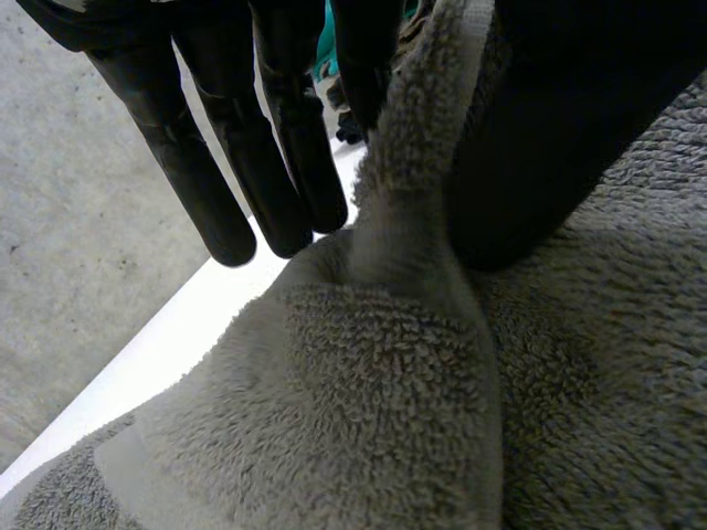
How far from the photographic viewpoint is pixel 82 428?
375 millimetres

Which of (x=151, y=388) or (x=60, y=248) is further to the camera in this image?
(x=60, y=248)

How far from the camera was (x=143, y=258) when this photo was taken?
59.3cm

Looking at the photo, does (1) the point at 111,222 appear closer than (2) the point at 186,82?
Yes

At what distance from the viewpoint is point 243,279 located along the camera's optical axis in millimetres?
412

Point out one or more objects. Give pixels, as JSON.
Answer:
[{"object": "grey towel", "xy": [382, 410]}]

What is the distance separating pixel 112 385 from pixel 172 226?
0.27 metres

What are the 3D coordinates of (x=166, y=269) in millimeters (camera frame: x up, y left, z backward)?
(-2, 267, -613)

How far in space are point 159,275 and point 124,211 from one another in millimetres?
99

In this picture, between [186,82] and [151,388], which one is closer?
[151,388]

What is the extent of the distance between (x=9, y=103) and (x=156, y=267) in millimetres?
257

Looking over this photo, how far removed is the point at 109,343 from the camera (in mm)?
540

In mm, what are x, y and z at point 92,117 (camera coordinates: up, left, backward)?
(206, 357, -584)

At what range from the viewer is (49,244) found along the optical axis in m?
0.52

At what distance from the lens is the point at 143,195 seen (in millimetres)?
612

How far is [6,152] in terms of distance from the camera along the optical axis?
0.51 meters

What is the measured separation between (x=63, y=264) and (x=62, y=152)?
0.480 feet

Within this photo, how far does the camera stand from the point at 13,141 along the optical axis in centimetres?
51.4
